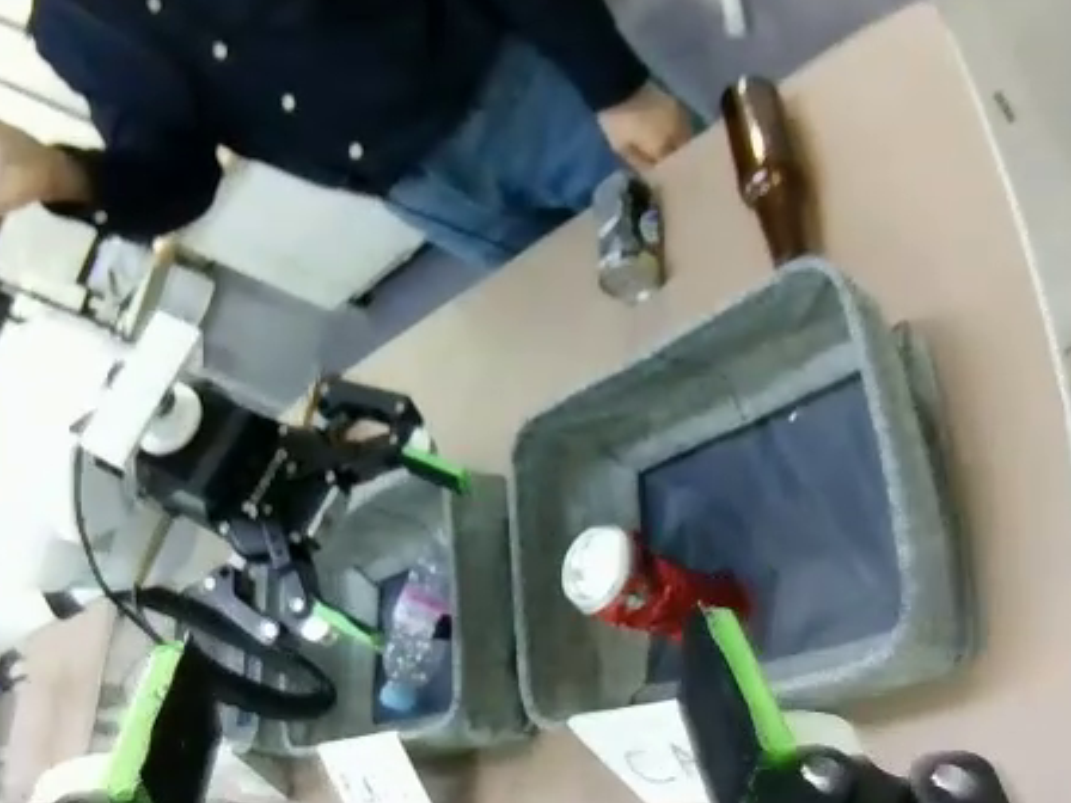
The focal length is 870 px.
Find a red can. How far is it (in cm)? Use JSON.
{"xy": [617, 581], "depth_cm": 46.4}
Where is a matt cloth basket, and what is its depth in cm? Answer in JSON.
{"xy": [799, 340], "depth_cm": 50.3}
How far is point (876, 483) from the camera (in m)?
0.472
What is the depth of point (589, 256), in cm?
81.6
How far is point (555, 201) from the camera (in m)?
1.020
